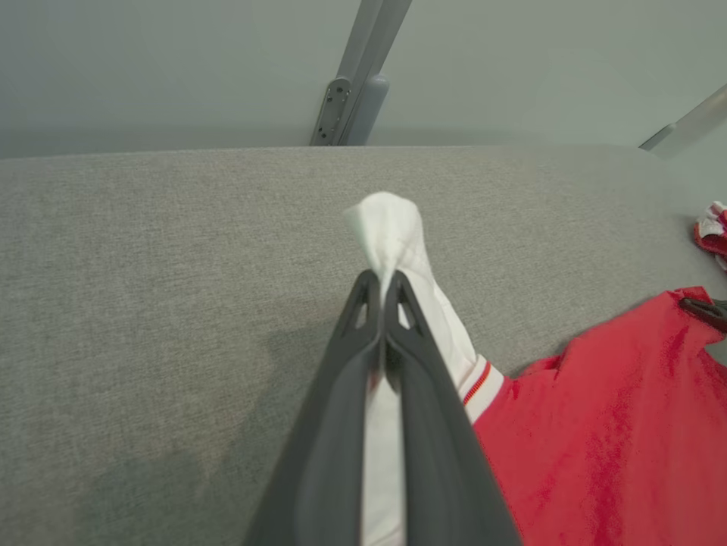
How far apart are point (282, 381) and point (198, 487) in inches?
2.09

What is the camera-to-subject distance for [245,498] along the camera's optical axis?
0.151 meters

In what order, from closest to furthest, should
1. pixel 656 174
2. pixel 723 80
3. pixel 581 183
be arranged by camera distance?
pixel 581 183, pixel 656 174, pixel 723 80

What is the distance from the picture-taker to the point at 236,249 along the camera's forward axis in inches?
8.07

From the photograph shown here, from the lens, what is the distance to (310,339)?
0.192 m

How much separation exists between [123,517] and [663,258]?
18.31 inches

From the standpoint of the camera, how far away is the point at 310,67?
485 millimetres

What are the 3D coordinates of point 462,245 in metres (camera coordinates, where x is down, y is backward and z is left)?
(-0.020, -0.265, -0.071)

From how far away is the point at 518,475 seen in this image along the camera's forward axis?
0.192 metres

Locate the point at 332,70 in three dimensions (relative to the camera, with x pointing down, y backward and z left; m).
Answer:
(-0.281, -0.502, 0.042)

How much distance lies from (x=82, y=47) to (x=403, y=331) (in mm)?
479

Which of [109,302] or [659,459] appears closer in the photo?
[109,302]

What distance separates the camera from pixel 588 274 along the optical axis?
30.0cm

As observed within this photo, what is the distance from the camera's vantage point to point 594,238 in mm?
331

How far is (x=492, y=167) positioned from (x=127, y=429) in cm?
33.8

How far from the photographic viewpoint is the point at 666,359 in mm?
272

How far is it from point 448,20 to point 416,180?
13.78 inches

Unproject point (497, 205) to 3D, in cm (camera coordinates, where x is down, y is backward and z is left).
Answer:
(-5.7, -30.8, -11.3)

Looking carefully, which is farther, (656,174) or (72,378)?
(656,174)

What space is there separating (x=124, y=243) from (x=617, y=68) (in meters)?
0.885

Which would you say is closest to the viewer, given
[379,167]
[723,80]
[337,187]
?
[337,187]

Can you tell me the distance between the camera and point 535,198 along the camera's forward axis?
13.24 inches

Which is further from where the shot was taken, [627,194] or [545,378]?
[627,194]
